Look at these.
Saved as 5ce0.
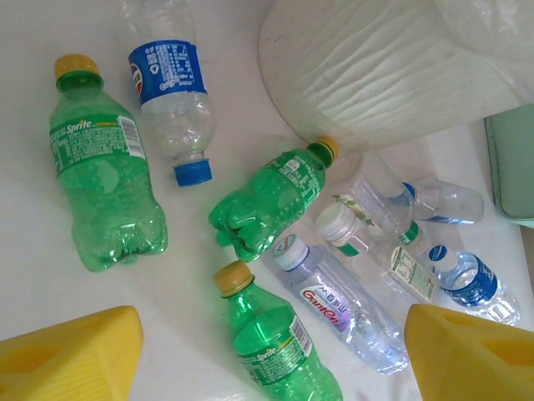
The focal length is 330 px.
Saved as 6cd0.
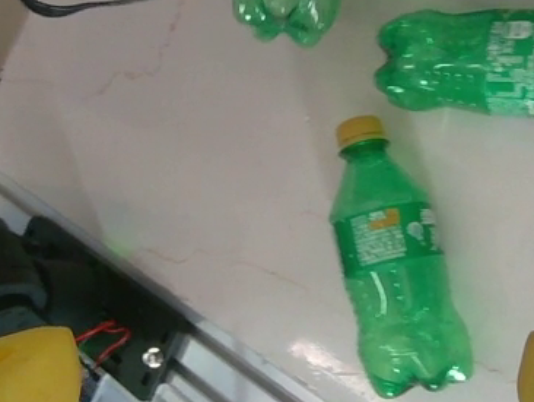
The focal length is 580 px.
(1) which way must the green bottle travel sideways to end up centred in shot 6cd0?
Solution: left
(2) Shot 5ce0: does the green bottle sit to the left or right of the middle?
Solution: left
